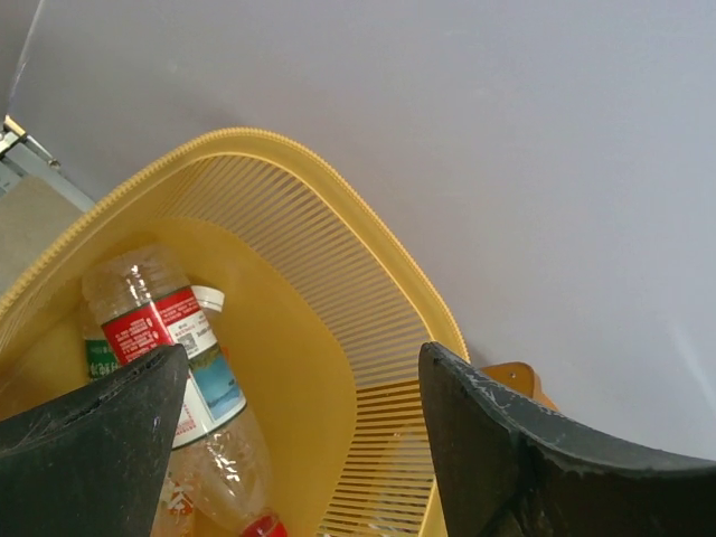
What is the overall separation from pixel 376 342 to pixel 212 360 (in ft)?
0.398

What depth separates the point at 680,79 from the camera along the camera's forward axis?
25.5 centimetres

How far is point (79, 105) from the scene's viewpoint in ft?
1.338

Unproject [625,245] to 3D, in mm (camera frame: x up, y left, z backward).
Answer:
(15, -176, -329)

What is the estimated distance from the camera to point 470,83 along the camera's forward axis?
28.6cm

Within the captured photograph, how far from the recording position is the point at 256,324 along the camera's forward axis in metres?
0.406

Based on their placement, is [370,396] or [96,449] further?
[370,396]

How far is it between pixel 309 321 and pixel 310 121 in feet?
0.506

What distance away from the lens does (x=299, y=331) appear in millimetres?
394

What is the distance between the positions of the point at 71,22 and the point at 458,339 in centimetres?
36.5

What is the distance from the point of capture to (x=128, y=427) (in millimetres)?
99

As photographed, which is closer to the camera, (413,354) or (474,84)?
(474,84)

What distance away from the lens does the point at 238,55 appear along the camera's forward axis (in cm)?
31.9

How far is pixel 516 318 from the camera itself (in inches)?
15.95

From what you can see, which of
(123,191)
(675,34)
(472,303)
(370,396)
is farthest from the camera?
(472,303)

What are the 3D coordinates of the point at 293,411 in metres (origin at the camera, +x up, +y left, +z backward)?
(-0.118, 0.054, -0.396)

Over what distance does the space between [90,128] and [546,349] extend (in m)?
0.452

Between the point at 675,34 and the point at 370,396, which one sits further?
the point at 370,396

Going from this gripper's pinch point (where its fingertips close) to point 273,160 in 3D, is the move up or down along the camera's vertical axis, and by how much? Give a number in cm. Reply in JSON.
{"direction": "up", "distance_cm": 8.9}

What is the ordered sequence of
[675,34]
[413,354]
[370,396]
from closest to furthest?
[675,34] → [413,354] → [370,396]

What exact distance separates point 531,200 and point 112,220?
0.834 feet

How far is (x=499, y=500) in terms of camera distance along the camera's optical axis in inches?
3.29

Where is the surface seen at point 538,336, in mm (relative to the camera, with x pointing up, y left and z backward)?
(-57, -151, -414)

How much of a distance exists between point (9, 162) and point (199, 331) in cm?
31.9

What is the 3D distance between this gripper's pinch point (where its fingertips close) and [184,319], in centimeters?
17.8

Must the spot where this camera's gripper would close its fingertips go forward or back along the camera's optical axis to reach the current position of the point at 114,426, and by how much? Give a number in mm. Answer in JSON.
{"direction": "back", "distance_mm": 55}

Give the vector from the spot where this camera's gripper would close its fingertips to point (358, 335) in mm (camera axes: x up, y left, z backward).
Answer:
(-25, -17, -220)
